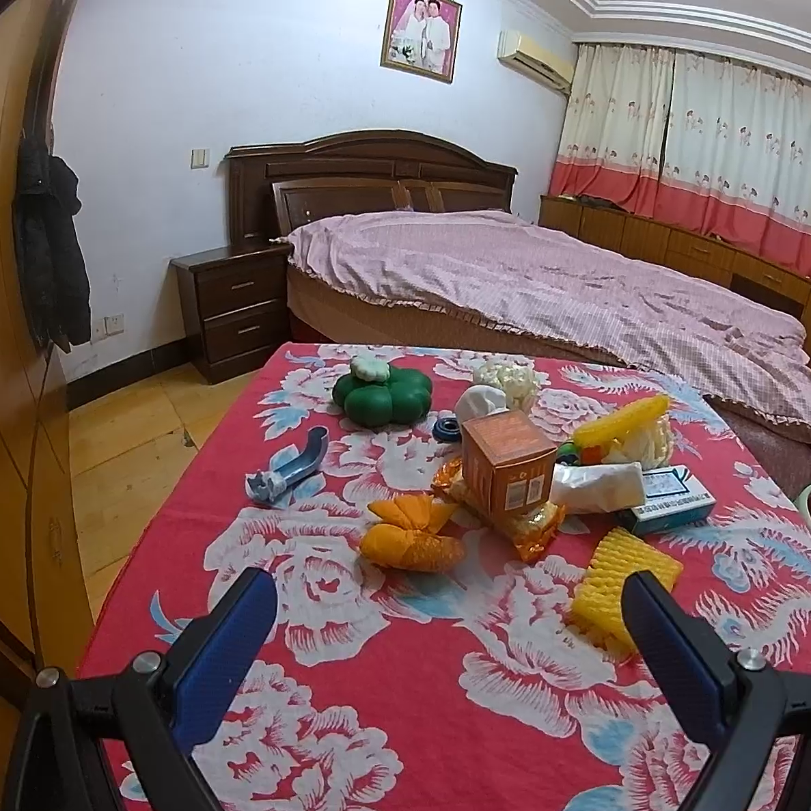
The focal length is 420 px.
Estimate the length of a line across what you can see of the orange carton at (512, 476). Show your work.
Actual size ≈ 6.6 cm
Edges: (497, 412), (522, 513)
Size in pixels = sqrt((522 - 497)^2 + (513 - 412)^2) = 104 px
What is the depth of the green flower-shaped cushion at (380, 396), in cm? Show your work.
Actual size ≈ 9.1 cm
Edges: (333, 401), (431, 392)
Size in pixels = sqrt((431 - 333)^2 + (401 - 392)^2) = 98 px
Distance = focal length * actual size / size in pixels = 420 * 9.1 / 98 = 39.0 cm
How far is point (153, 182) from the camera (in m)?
1.134
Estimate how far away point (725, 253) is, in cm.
229.0
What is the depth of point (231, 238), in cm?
155.9
